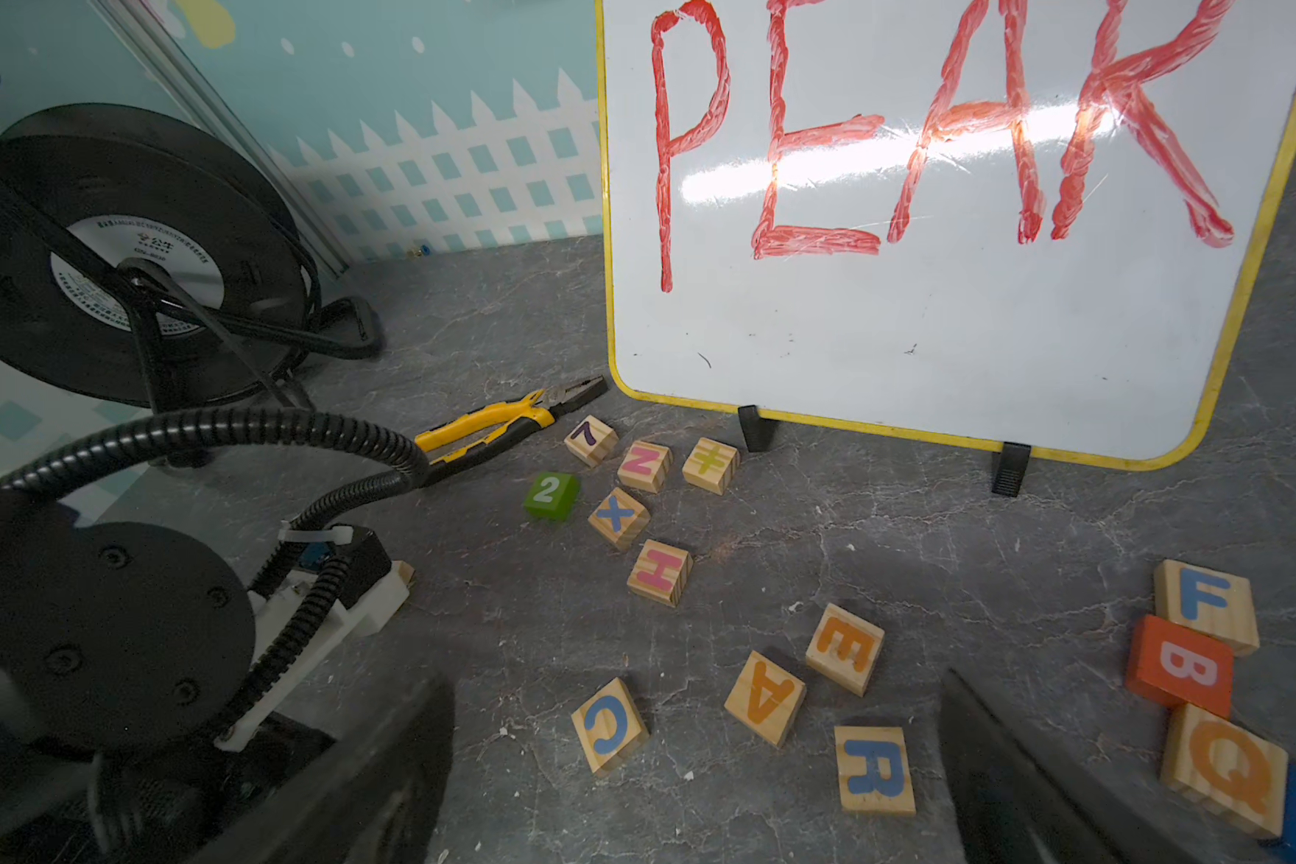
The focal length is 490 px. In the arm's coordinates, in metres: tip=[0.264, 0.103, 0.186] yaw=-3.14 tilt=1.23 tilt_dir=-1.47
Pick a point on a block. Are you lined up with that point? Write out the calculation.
Block: pixel (766, 697)
Going straight down, the gripper lands at: (797, 836)
Offset right in the picture ≈ -0.008 m
Offset up in the picture ≈ 0.050 m
Picture right, in the arm's axes = (cos(yaw), sin(yaw)) = (cos(-3.14), sin(-3.14)) = (-1.000, -0.002)
Picture up, in the arm's axes = (-sin(yaw), cos(yaw)) = (0.002, -1.000)
Move = offset right × picture right + offset up × picture up = -0.008 × (-1.000, -0.002) + 0.050 × (0.002, -1.000) = (0.008, -0.050) m
Goal = tip + move = (0.264, 0.103) + (0.008, -0.050) = (0.272, 0.053) m
Distance to move = √(0.008² + (-0.050)²) = 0.051 m
Lined up (within 0.02 m)? 0.051 ≥ 0.02, so no
